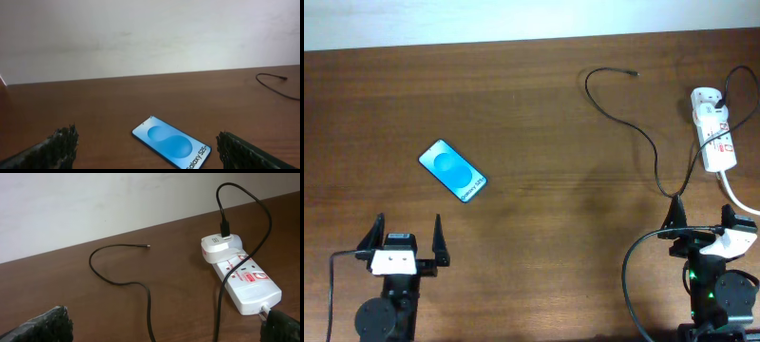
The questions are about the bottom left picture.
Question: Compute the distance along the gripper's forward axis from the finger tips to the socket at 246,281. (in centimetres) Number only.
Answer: 19.0

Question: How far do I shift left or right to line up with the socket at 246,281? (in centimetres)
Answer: 11.7 to the right

